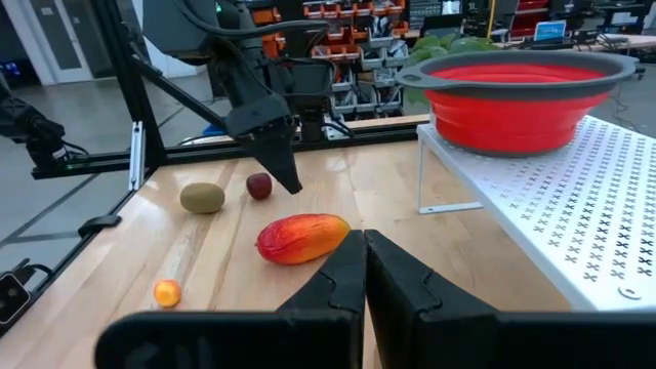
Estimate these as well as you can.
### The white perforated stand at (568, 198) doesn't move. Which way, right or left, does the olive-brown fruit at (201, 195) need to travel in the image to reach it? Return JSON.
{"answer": "right"}

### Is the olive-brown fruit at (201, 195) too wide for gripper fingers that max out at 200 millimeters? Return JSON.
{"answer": false}

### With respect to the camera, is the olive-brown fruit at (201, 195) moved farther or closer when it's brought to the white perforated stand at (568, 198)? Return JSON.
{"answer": "closer"}

